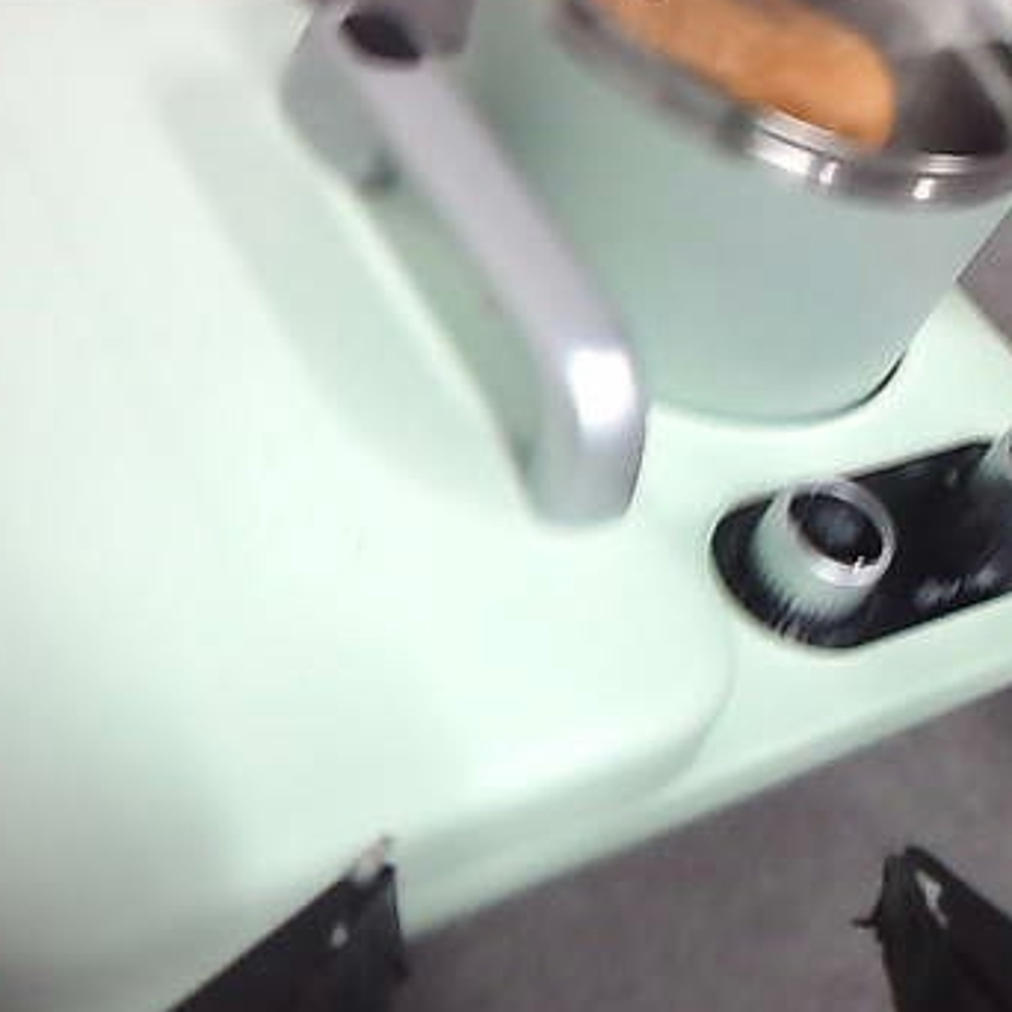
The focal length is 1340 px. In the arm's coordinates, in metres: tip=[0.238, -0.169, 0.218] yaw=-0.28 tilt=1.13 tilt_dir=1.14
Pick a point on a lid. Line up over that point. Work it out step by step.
Lid: at (835, 78)
Going straight down, the gripper lands: below the image
Offset right in the image ≈ 0.066 m
Offset up in the image ≈ 0.274 m
Image right, in the arm's axes = (cos(yaw), sin(yaw)) = (cos(-0.28), sin(-0.28)) = (0.961, -0.276)
Image up, in the arm's axes = (-sin(yaw), cos(yaw)) = (0.276, 0.961)
Move = offset right * image right + offset up * image up = 0.066 * (0.961, -0.276) + 0.274 * (0.276, 0.961) = (0.139, 0.245) m
Goal = tip + move = (0.238, -0.169) + (0.139, 0.245) = (0.377, 0.076) m
Length of the move = sqrt(0.139^2 + 0.245^2) = 0.282 m
Lined up to begin with (within 0.02 m)? 0.282 >= 0.02, so no
